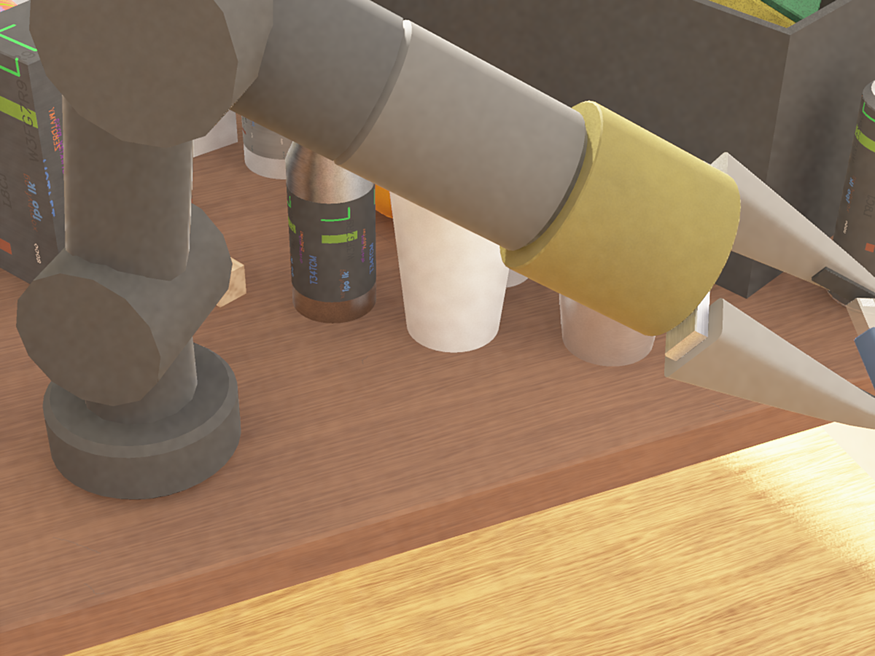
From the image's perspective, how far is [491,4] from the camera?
3.057ft

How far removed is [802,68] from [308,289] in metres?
0.30

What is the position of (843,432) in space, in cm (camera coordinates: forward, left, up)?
(176.7, -47.7, -12.3)

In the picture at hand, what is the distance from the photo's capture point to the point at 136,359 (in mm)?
691

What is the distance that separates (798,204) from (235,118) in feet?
1.25

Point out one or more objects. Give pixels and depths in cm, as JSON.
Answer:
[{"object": "bottle", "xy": [329, 238], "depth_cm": 83.1}]

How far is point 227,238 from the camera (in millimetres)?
936

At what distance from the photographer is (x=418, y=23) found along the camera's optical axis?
0.99m

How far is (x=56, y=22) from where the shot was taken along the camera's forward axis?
19.22 inches

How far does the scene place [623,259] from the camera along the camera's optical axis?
0.54 meters

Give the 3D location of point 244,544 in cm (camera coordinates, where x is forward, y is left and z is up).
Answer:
(72.0, 9.2, -10.4)

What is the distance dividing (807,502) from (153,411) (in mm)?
1126

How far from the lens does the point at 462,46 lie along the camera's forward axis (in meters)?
0.97

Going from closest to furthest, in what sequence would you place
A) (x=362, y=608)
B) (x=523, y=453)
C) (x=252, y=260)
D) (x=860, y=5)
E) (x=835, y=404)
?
1. (x=835, y=404)
2. (x=523, y=453)
3. (x=860, y=5)
4. (x=252, y=260)
5. (x=362, y=608)

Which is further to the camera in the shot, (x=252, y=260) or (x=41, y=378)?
(x=252, y=260)

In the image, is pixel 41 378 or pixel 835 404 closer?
pixel 835 404

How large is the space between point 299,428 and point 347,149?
11.48 inches

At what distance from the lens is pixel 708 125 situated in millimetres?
854
